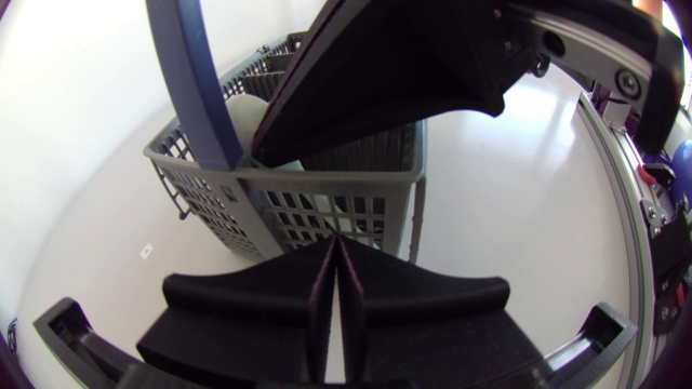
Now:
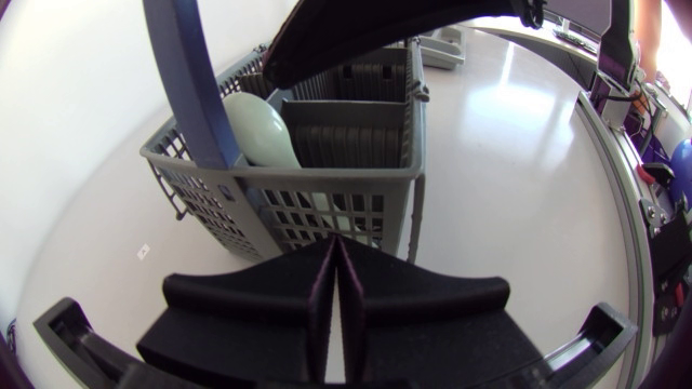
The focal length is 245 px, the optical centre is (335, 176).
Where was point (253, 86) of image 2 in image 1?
[256, 87]
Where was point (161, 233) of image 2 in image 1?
[164, 233]
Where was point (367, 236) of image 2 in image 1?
[368, 237]
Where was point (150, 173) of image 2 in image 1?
[154, 173]
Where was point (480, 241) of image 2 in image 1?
[481, 241]
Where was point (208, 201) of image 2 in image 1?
[211, 201]
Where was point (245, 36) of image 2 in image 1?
[248, 36]
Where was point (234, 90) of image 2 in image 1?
[237, 91]
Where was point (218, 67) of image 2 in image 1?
[222, 67]
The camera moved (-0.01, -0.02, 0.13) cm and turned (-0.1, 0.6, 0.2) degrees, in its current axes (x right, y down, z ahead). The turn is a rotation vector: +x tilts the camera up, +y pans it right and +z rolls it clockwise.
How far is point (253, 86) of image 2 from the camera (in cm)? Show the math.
In image 1: (256, 87)
Lens distortion: too large to triangulate
Estimated depth ≈ 18.7 cm
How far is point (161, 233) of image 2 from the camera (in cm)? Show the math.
In image 1: (164, 233)
Lens distortion: too large to triangulate
Estimated depth ≈ 21.5 cm
